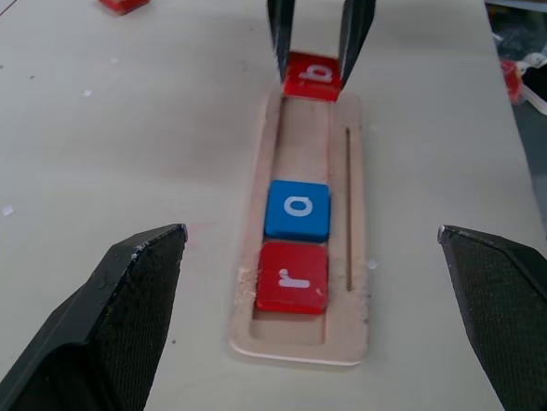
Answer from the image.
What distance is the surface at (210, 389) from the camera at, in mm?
149mm

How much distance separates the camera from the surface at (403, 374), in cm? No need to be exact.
16cm

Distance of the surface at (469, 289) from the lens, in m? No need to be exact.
0.09m

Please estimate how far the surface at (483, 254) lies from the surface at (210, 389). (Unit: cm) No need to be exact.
12cm

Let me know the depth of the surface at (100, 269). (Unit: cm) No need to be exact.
7cm

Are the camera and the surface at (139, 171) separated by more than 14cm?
Yes

